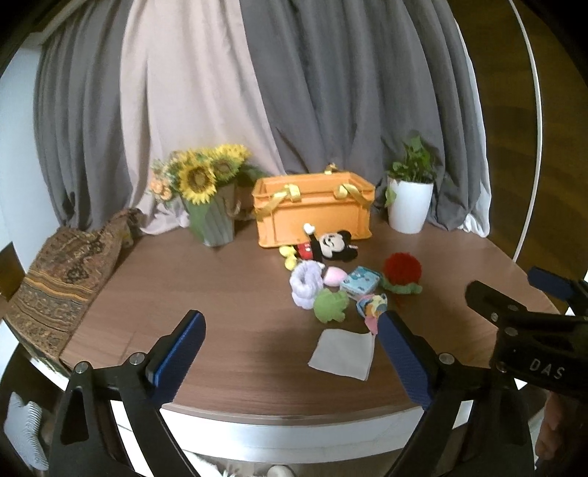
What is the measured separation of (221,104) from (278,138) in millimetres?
213

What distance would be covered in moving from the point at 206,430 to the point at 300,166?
2.359ft

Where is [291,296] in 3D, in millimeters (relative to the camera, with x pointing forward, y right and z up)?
(410, 0, -87)

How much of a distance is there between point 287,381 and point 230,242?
0.427 meters

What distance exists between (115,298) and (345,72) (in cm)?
87.8

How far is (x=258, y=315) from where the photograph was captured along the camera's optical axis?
37.4 centimetres

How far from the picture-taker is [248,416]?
0.220 metres

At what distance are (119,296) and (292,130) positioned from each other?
64.4 cm

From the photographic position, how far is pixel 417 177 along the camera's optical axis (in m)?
0.537

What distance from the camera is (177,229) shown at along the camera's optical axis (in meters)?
0.734

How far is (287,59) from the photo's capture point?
454mm

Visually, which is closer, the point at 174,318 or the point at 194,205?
the point at 174,318

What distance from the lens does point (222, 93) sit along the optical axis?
51.2cm

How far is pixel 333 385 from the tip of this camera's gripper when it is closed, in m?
0.193

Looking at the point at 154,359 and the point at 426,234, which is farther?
the point at 426,234

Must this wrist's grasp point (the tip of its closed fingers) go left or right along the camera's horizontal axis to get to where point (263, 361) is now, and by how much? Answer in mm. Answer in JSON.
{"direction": "left", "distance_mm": 40}

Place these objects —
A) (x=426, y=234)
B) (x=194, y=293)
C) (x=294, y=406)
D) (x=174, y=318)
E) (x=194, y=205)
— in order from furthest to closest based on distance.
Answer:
(x=426, y=234), (x=194, y=205), (x=194, y=293), (x=174, y=318), (x=294, y=406)

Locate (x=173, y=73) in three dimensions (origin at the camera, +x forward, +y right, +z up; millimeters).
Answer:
(446, -348, 519)

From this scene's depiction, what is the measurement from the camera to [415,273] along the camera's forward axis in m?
0.366

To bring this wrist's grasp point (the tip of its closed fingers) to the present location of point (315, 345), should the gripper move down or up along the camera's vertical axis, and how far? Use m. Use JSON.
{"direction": "down", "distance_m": 0.107}

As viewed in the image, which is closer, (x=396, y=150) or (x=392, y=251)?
(x=392, y=251)

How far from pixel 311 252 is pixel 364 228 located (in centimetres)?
17.0

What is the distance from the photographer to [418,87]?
17.49 inches

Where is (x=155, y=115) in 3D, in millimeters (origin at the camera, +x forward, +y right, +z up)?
(510, -417, 412)

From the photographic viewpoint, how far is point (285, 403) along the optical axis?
232 millimetres

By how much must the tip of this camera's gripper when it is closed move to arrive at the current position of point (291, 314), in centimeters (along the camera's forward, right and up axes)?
(24.0, 0.0, -7.5)

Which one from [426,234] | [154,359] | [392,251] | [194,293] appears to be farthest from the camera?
[426,234]
